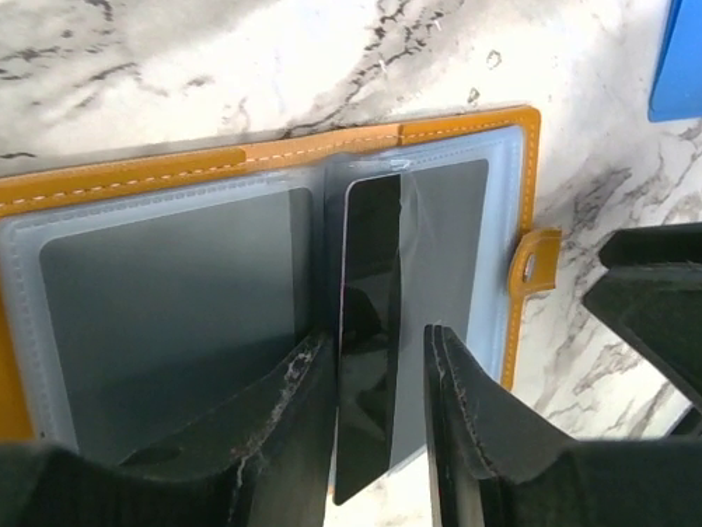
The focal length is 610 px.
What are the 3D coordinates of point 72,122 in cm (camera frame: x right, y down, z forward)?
(-4.7, -2.4, 10.9)

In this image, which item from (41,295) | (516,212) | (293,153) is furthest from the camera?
(516,212)

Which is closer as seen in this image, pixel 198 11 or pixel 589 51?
pixel 198 11

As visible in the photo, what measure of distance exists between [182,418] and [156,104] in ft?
0.212

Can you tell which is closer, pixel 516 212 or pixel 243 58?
pixel 243 58

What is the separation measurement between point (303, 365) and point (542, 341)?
0.146 metres

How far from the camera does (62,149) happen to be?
10.9 centimetres

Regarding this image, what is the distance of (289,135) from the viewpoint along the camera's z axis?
13.5cm

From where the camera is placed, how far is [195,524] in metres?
0.051

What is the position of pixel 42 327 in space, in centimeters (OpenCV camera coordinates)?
(-5.2, 1.1, 10.9)

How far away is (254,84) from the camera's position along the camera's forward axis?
126mm

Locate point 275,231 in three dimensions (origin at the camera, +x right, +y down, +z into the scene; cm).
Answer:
(-1.6, -0.7, 13.3)

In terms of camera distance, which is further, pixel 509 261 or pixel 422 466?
pixel 422 466

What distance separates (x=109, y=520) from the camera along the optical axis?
1.70 inches

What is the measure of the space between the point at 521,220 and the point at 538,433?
11.9 cm

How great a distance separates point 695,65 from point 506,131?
0.402 feet

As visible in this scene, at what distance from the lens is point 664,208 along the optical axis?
0.264m

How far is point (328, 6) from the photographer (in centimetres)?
13.0

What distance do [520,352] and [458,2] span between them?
130 mm

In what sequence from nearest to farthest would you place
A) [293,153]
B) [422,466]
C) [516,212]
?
[293,153] → [516,212] → [422,466]

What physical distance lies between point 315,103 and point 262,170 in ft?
0.066

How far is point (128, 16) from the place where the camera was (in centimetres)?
10.8

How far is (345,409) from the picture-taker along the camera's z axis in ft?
0.504
